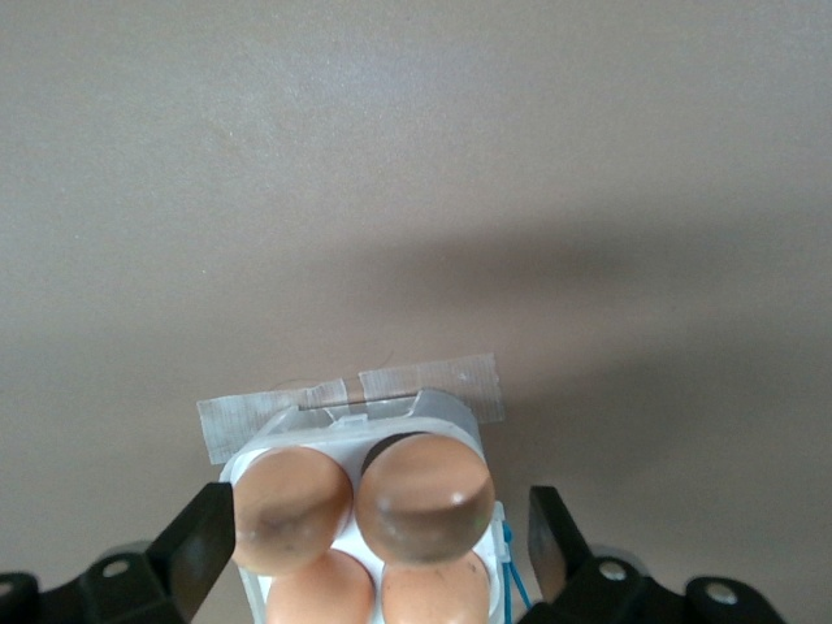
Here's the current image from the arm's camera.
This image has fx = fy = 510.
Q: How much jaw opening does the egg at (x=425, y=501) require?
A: Around 1.8 inches, I'd say.
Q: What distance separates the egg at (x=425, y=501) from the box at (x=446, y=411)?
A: I get 1.8 inches.
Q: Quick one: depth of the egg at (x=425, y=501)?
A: Its depth is about 6.3 inches.
